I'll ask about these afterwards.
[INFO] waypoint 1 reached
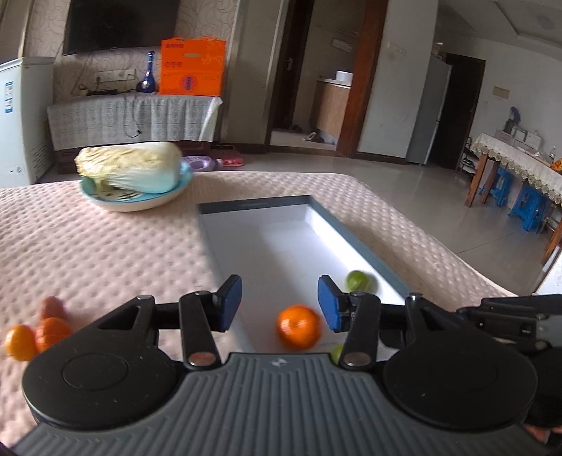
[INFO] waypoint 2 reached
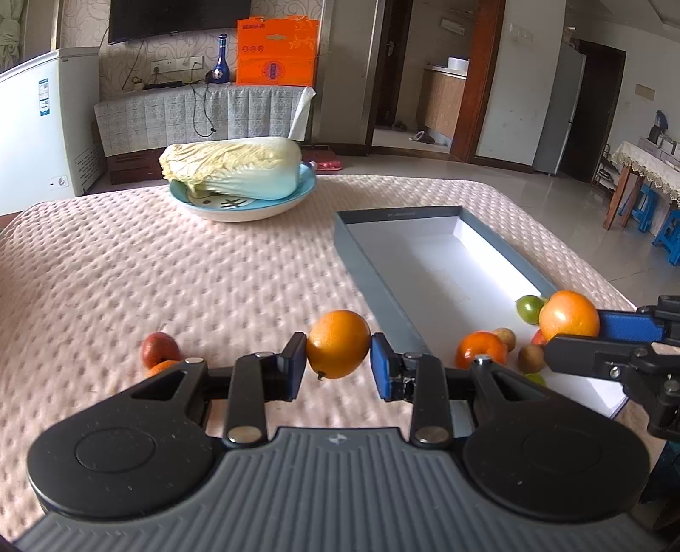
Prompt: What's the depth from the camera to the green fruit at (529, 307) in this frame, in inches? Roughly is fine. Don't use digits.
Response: Ten inches

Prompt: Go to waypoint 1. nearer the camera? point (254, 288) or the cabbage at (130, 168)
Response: Point (254, 288)

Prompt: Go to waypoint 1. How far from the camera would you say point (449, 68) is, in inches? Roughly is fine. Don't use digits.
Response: Ninety-seven inches

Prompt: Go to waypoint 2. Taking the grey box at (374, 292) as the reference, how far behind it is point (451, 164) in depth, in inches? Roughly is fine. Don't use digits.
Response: Eighty-five inches

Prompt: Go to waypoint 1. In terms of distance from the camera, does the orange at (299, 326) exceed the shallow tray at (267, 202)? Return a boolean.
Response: False

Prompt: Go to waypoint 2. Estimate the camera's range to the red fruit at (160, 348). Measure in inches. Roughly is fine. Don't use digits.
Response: Seven inches

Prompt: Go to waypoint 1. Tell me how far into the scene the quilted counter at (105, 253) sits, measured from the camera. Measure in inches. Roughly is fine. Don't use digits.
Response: Eleven inches

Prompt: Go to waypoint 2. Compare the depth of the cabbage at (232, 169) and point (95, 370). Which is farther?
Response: The cabbage at (232, 169)

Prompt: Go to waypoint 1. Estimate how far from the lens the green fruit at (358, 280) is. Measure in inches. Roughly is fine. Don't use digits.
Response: Eleven inches

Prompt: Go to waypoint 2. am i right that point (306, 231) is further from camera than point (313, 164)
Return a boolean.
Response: False

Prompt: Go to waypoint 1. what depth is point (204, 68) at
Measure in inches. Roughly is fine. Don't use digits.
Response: Fifty-four inches

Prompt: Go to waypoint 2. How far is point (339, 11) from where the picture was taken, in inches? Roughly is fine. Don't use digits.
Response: Sixty inches

